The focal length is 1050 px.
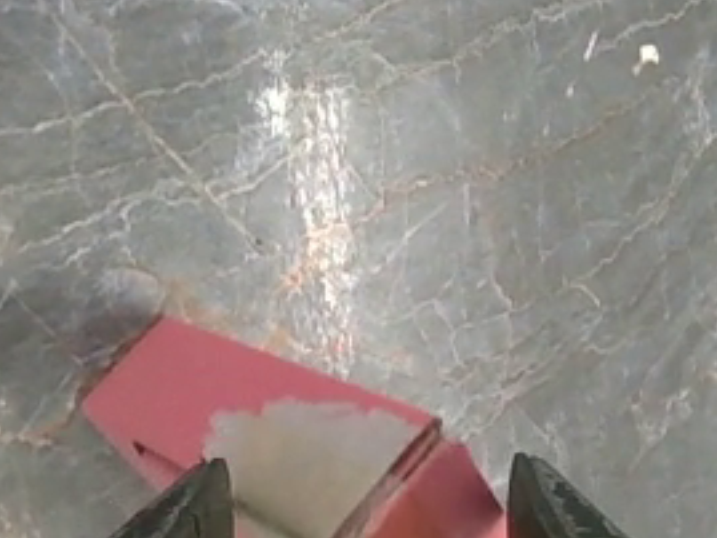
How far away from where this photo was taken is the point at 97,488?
199mm

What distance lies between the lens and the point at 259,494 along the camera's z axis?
0.482 feet

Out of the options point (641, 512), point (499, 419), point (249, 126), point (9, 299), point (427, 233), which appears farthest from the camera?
point (641, 512)

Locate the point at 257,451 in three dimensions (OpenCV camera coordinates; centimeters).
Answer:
(-1.5, 2.7, 15.4)

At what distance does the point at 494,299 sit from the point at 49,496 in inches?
4.58

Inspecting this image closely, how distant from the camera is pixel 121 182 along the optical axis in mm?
195

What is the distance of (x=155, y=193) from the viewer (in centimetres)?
19.9

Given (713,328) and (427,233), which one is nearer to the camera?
(427,233)

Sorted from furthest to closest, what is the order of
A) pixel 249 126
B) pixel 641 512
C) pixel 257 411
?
pixel 641 512 > pixel 249 126 > pixel 257 411

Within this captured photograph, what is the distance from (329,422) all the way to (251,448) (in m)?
0.014

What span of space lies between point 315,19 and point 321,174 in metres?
0.031

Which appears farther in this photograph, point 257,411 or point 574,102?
point 574,102

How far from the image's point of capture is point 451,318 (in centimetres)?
24.9

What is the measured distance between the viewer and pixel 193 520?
11.8 centimetres

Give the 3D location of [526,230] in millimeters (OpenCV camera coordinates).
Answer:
(42, -9, 261)

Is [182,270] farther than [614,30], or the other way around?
[614,30]

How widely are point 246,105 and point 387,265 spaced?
0.163 feet

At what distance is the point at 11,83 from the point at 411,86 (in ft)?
0.288

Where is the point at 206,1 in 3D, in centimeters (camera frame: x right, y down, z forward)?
(-2.8, -5.0, 20.1)

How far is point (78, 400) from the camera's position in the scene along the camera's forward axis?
0.195 meters

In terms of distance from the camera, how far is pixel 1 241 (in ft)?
0.600

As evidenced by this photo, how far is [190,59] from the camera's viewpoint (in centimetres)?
20.0

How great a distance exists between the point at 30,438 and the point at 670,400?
19.3 cm
